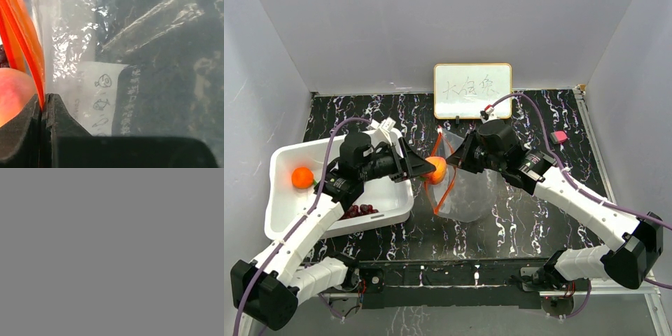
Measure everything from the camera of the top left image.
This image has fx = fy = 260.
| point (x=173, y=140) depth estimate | 4 centimeters |
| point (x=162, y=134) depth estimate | 38 centimeters |
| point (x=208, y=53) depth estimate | 33 centimeters |
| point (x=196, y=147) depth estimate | 4 centimeters |
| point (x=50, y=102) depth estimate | 12 centimeters |
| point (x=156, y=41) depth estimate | 36 centimeters |
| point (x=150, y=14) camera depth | 36 centimeters |
